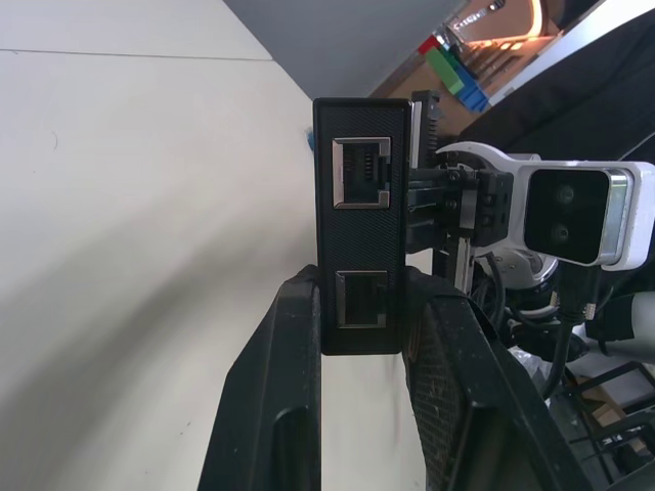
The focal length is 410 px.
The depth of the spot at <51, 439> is 14.6 cm.
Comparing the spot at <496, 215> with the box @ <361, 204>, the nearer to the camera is the box @ <361, 204>.
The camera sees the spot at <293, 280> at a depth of 8.8 cm.
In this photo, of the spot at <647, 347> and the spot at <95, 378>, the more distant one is the spot at <647, 347>.
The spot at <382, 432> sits 29.3 cm from the camera.
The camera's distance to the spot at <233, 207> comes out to 32.2 cm.
